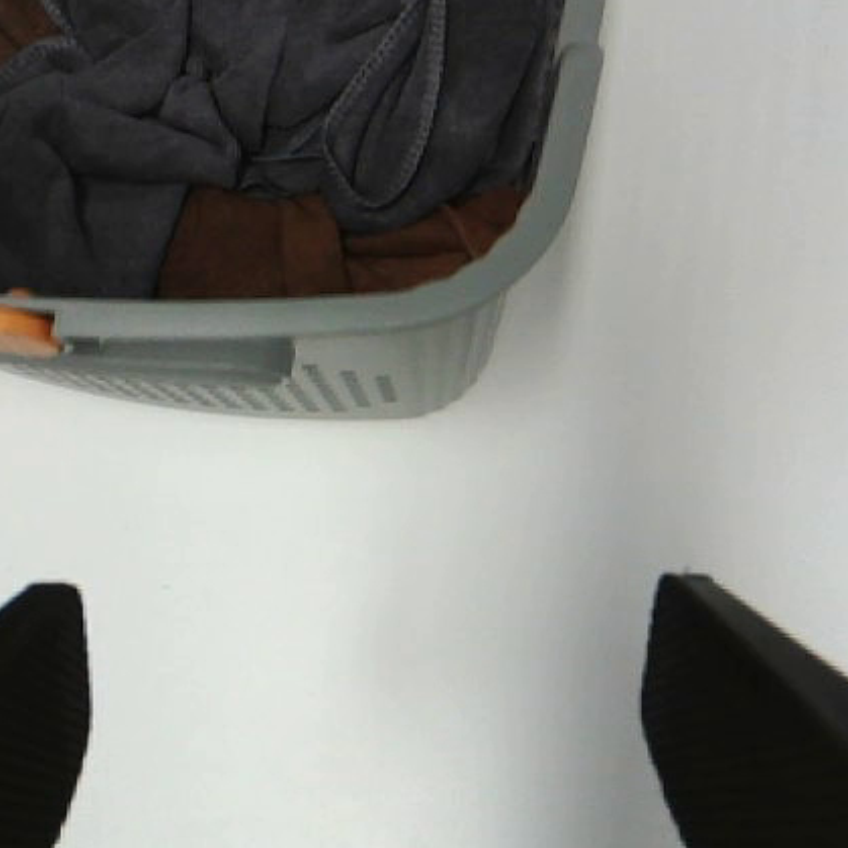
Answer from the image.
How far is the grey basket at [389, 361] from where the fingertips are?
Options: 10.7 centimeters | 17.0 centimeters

17.0 centimeters

